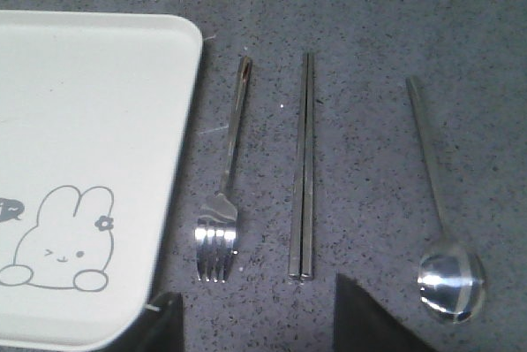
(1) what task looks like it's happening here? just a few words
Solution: sorting or tidying utensils
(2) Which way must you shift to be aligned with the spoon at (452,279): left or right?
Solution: right
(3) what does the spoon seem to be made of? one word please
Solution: metal
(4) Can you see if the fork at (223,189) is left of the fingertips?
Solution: Yes
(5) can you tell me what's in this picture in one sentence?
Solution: a fork, a pair of chopsticks and a spoon are laid out on a dark speckled surface next to a white tray with a bunny drawing on it, with dark gripper fingers at the bottom edge.
